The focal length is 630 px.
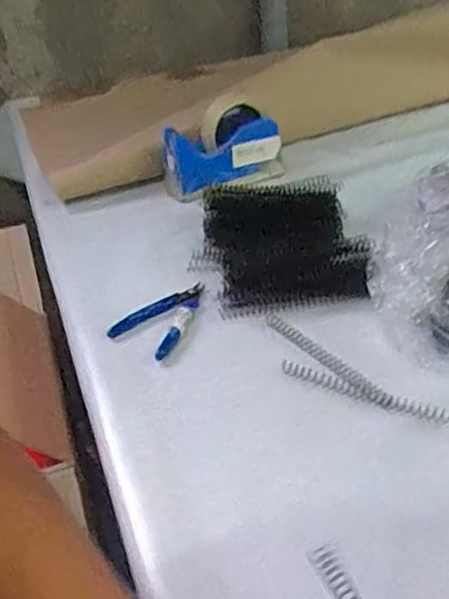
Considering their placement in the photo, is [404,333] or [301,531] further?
[404,333]

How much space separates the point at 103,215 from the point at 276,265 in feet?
0.954

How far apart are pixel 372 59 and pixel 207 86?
379 millimetres

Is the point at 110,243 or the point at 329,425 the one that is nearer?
the point at 329,425

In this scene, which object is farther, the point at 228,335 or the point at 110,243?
the point at 110,243

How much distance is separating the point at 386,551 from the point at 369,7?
137.4 centimetres

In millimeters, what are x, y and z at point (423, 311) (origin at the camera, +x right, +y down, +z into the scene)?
(182, 11, 569)

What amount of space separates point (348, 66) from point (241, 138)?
0.838ft

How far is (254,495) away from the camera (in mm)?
467

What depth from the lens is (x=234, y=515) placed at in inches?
17.94

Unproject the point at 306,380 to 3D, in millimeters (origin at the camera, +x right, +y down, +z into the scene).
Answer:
(74, 73, 559)

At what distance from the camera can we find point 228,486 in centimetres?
47.7

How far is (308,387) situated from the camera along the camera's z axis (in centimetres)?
55.3

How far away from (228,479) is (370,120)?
2.356ft

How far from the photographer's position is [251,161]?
0.867m

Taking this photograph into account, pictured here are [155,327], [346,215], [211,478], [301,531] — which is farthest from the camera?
[346,215]

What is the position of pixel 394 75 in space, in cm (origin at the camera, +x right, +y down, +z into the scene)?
(26.9, -35.4, 100.4)

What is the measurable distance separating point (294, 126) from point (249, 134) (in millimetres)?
170

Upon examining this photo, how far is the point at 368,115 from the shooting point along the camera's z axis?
3.398 feet

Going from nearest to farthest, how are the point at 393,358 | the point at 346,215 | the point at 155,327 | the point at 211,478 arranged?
the point at 211,478
the point at 393,358
the point at 155,327
the point at 346,215

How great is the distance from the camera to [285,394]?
548 mm

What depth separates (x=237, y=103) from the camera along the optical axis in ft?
2.754

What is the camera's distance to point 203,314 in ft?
2.134
